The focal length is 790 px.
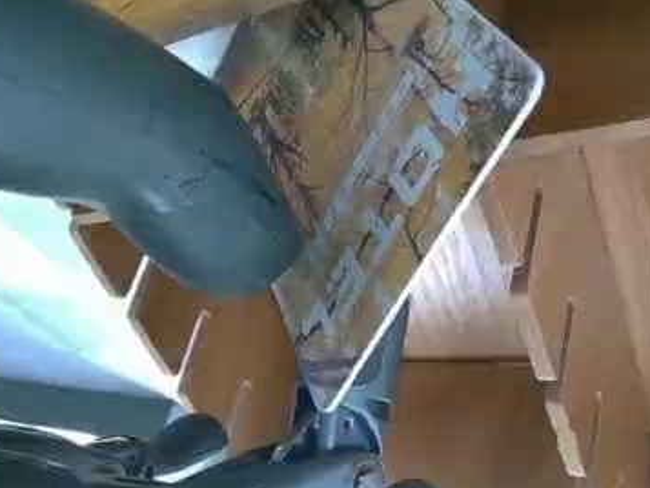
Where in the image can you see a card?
(394, 162)

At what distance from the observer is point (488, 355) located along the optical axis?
0.235m

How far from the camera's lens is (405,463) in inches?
9.16

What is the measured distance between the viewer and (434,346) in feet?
0.789

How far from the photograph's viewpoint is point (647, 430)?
0.214m

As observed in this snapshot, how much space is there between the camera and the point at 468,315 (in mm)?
225
